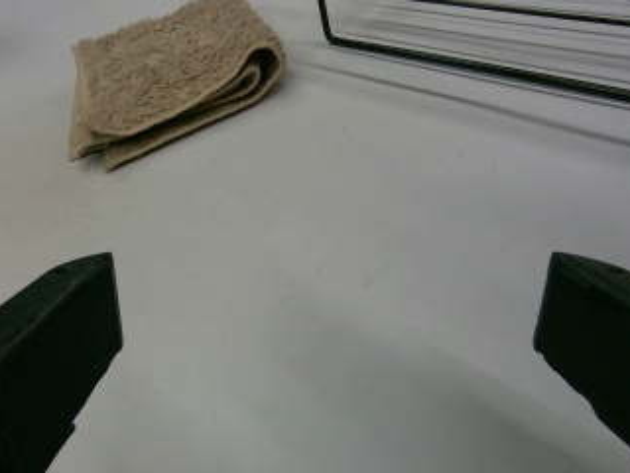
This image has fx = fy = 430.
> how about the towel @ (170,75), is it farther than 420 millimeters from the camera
Nope.
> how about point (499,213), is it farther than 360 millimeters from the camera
Nope.
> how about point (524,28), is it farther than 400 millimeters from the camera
Nope.
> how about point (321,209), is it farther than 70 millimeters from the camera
Yep.
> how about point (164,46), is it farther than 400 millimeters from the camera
Nope.
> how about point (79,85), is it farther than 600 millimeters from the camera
Nope.
